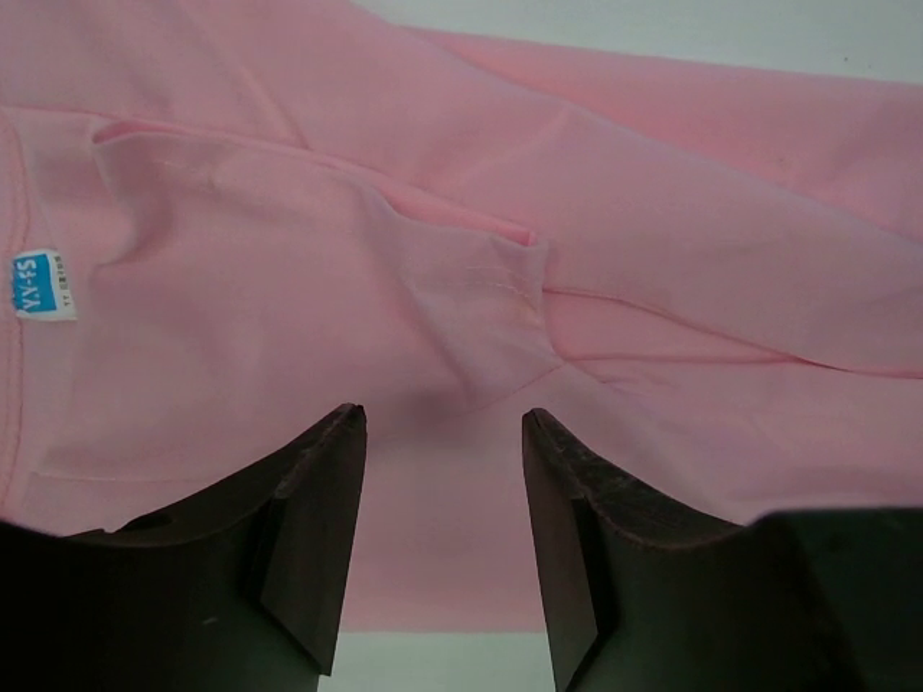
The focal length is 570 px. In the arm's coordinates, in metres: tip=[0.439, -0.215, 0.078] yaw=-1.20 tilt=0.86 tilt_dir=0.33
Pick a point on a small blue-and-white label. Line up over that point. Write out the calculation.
Small blue-and-white label: at (43, 296)
Going straight down, the gripper lands at: (443, 396)
Gap right in the image ≈ -0.138 m
Gap up in the image ≈ 0.037 m
Image right, in the arm's axes = (cos(yaw), sin(yaw)) = (cos(-1.20), sin(-1.20)) = (0.362, -0.932)
Image up, in the arm's axes = (-sin(yaw), cos(yaw)) = (0.932, 0.362)
Move = gap right × image right + gap up × image up = -0.138 × (0.362, -0.932) + 0.037 × (0.932, 0.362) = (-0.015, 0.142) m
New position = tip + move = (0.439, -0.215) + (-0.015, 0.142) = (0.424, -0.073) m
Length of the move = √((-0.015)² + 0.142²) = 0.143 m
Lined up before the move (within 0.02 m)? 0.143 ≥ 0.02, so no
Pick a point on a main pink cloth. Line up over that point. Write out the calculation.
Main pink cloth: at (309, 208)
Going straight down, the gripper lands at: (443, 396)
Gap right in the image ≈ -0.044 m
Gap up in the image ≈ 0.065 m
Image right, in the arm's axes = (cos(yaw), sin(yaw)) = (cos(-1.20), sin(-1.20)) = (0.362, -0.932)
Image up, in the arm's axes = (-sin(yaw), cos(yaw)) = (0.932, 0.362)
Move = gap right × image right + gap up × image up = -0.044 × (0.362, -0.932) + 0.065 × (0.932, 0.362) = (0.045, 0.065) m
New position = tip + move = (0.439, -0.215) + (0.045, 0.065) = (0.484, -0.150) m
Length of the move = √(0.045² + 0.065²) = 0.079 m
Lined up before the move (within 0.02 m)? 0.079 ≥ 0.02, so no
